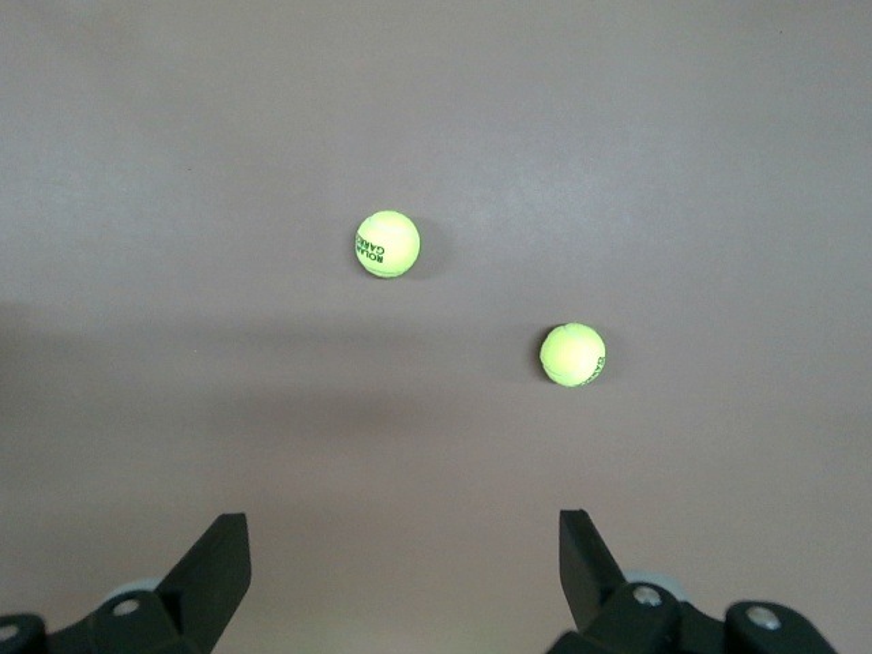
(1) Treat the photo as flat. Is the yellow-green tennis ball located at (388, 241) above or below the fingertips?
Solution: above
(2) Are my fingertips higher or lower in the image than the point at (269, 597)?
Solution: higher
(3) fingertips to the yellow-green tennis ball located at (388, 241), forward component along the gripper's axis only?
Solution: 38.0 centimetres
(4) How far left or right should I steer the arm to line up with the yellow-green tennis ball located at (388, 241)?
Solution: left 3.6 centimetres
